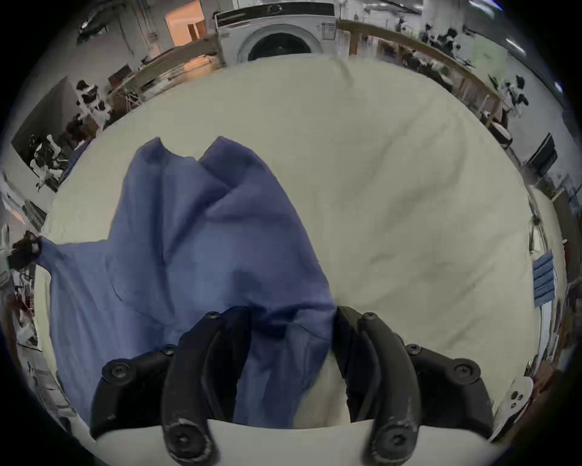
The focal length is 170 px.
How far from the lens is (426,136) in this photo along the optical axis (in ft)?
0.517

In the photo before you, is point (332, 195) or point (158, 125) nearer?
point (332, 195)

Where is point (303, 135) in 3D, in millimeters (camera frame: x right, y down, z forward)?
(13, -98, 156)

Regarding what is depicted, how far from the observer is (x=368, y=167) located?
0.137 metres

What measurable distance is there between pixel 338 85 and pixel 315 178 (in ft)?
0.729

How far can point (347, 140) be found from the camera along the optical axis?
15.1cm

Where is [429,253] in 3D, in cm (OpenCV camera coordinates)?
(10.8, 1.6, 10.6)

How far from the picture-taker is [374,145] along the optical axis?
0.148m

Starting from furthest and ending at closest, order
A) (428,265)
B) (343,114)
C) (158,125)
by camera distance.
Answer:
(158,125) → (343,114) → (428,265)

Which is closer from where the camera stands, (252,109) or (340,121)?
(340,121)

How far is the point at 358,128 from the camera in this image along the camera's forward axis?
15.9 centimetres

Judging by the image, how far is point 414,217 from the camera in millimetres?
117

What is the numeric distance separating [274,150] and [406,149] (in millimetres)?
142

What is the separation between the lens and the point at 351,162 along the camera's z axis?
14.0 cm

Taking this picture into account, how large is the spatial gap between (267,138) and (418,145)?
6.87 inches

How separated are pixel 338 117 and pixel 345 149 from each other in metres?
0.061

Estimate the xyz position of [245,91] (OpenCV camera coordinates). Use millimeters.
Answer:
(-77, -238, 219)

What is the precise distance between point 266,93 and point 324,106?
0.098m

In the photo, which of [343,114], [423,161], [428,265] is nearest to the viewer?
[428,265]

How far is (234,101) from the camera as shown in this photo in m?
0.205

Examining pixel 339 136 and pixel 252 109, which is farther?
pixel 252 109

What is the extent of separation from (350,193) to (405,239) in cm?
5.6

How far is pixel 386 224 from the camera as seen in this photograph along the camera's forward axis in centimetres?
11.7
